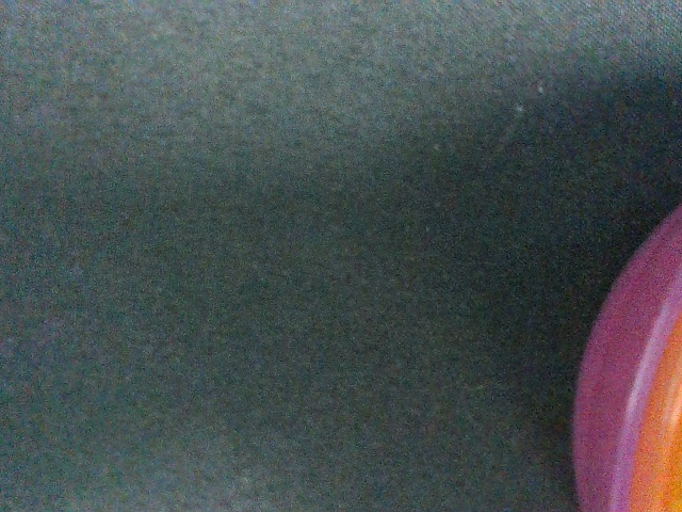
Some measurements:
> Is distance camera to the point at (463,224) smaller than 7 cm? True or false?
False.
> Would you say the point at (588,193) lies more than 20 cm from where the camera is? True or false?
False.
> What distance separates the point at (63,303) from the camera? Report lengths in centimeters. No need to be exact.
11 cm.
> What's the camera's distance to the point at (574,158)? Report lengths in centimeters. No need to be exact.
11 cm.
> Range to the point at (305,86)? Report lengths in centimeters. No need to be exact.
11 cm.
